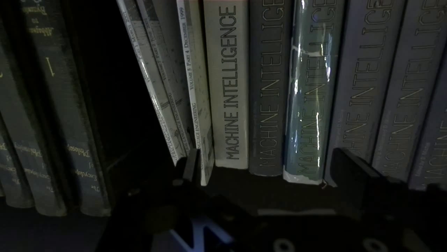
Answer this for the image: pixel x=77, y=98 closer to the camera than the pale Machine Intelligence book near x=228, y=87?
Yes.
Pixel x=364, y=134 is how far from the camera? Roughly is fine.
24 cm.
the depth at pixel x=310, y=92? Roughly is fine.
23 cm.
